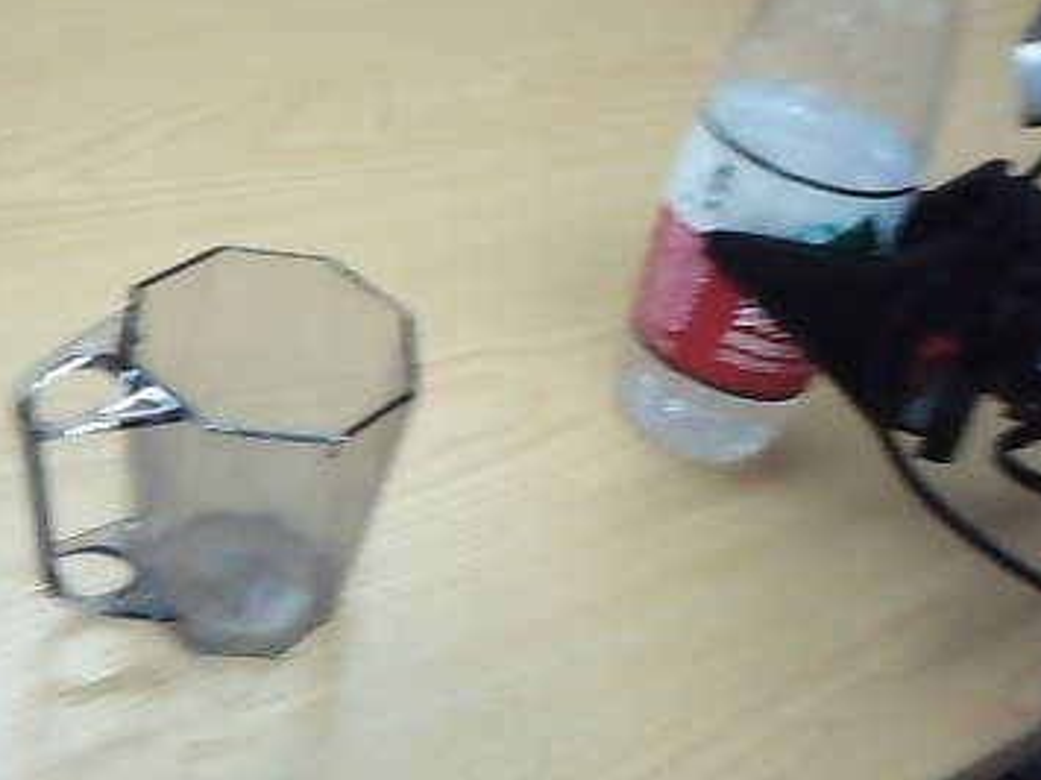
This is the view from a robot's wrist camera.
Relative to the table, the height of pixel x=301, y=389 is 66 millimetres.
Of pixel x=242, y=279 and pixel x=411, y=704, pixel x=411, y=704 is lower.
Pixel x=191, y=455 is 89 millimetres above the table.
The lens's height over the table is 332 millimetres.
